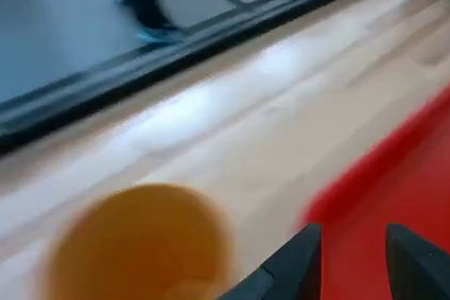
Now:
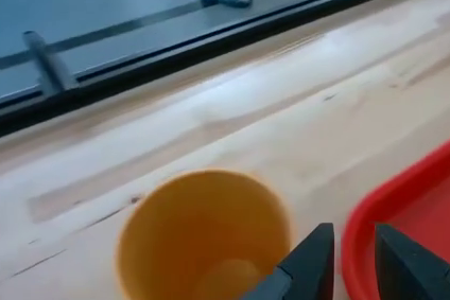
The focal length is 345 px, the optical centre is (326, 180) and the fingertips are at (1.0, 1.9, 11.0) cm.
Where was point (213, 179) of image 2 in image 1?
[151, 193]
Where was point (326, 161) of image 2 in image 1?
[273, 172]
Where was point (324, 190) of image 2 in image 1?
[273, 199]
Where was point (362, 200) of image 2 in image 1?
[310, 202]
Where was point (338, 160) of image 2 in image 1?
[284, 169]
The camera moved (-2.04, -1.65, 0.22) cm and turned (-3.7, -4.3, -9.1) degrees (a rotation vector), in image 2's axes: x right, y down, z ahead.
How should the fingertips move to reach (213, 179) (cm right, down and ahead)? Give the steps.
Same point in image 1: (151, 193)
Lens distortion: small
Corrected for the turn = (151, 193) rotated by (3.7, 4.3, 9.1) degrees = (184, 146)
Shift in y = 146 − 179 = -33 px
Pixels from centre = 146 − 180 = -34 px
Depth = (focal length × move down − pixels from centre × move ahead) ÷ shift = (345 × (-1.65) − (-34) × 0.22) ÷ (-33) = (-569.25 − (-7.48)) ÷ (-33) = -561.77 ÷ (-33) = 17.0 cm
Right of the camera = (x − centre x) × depth ÷ focal length = (213 − 326) × 17.0 ÷ 345 = -5.6 cm
Down from the camera = (y − centre y) × depth ÷ focal length = (179 − 180) × 17.0 ÷ 345 = 0.0 cm
From the fingertips = (right, down, depth) − fingertips = (-5.6, 0.0, 17.0) − (1.0, 1.9, 11.0) = (-6.6, -1.9, 6.0) cm
If I closed now, would that point be between the fingertips? no
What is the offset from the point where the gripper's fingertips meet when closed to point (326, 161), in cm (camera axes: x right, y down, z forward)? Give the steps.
Same point in image 1: (273, 172)
Lens distortion: small
Corrected for the turn = (273, 172) rotated by (3.7, 4.3, 9.1) degrees = (303, 144)
Shift in x = 303 − 326 = -23 px
Pixels from centre = 303 − 326 = -23 px
Depth = (focal length × move right − pixels from centre × move ahead) ÷ shift = (345 × (-2.04) − (-23) × 0.22) ÷ (-23) = (-703.8 − (-5.06)) ÷ (-23) = -698.74 ÷ (-23) = 30.4 cm
Right of the camera = (x − centre x) × depth ÷ focal length = (326 − 326) × 30.4 ÷ 345 = 0.0 cm
Down from the camera = (y − centre y) × depth ÷ focal length = (161 − 180) × 30.4 ÷ 345 = -1.7 cm
From the fingertips = (right, down, depth) − fingertips = (0.0, -1.7, 30.4) − (1.0, 1.9, 11.0) = (-1.0, -3.6, 19.4) cm
If I closed now, would that point be between the fingertips? no
